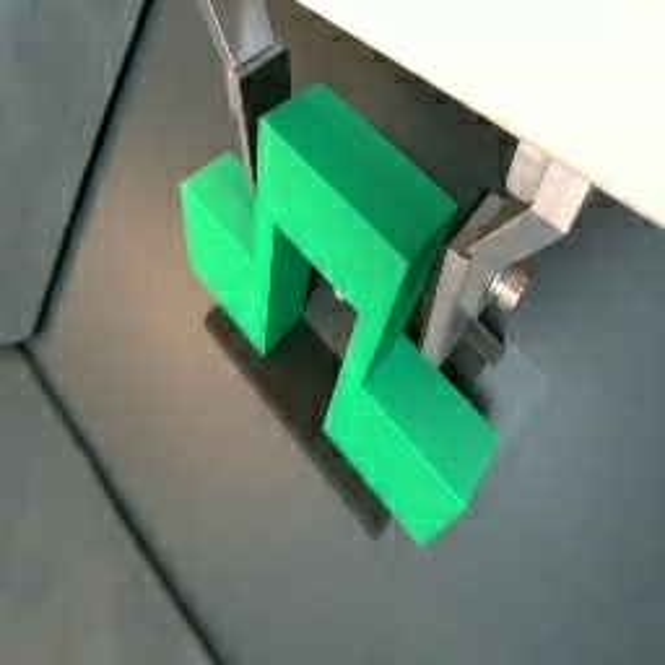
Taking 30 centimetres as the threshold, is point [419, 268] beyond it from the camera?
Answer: No.
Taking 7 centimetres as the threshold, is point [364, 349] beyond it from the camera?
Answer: Yes.
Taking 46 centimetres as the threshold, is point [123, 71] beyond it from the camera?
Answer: No.
